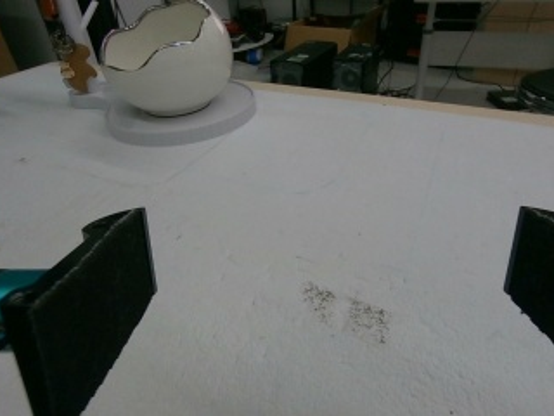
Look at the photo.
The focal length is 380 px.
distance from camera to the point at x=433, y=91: 6.8 feet.
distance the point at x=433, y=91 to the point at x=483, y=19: 1.5 feet.
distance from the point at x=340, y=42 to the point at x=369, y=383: 8.2 feet.
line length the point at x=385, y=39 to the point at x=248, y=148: 8.3 feet.
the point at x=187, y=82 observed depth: 1.2 feet.
